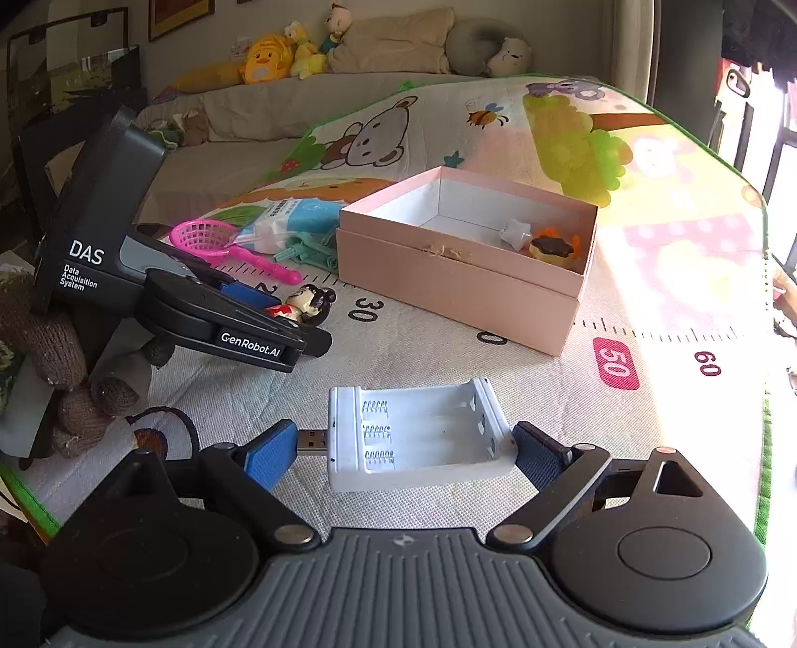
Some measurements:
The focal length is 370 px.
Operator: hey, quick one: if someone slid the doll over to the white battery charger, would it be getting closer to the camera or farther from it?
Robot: Closer
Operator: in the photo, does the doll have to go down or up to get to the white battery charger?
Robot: Down
